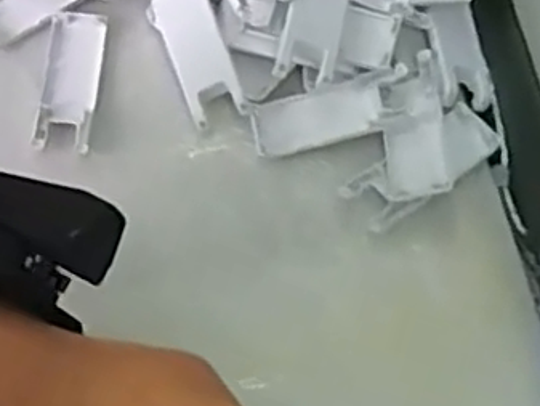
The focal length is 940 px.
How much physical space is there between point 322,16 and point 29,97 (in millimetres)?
204

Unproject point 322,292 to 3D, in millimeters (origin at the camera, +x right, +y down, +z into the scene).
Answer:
(33, 56, 593)

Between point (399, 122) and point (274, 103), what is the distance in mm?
82

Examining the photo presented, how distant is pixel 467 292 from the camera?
22.99 inches

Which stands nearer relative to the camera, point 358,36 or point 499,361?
point 499,361

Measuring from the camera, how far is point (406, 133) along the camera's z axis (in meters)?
0.623

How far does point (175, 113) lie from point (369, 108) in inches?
5.00

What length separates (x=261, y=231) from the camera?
605 millimetres

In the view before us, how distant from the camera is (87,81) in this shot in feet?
2.085

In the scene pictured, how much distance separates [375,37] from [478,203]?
12.6 cm

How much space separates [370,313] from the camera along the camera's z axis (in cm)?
58.6

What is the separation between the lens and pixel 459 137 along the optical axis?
62.3cm

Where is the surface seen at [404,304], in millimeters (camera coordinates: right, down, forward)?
(82, 62, 586)

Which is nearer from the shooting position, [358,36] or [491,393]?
[491,393]

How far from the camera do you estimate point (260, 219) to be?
607 millimetres

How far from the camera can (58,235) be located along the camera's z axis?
0.334 metres

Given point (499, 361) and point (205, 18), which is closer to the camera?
point (499, 361)

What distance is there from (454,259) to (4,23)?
1.130ft

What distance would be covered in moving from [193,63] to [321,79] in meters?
0.087

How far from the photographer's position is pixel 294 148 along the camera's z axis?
620 mm

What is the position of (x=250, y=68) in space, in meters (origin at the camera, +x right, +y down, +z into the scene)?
(-0.013, -0.091, 0.633)
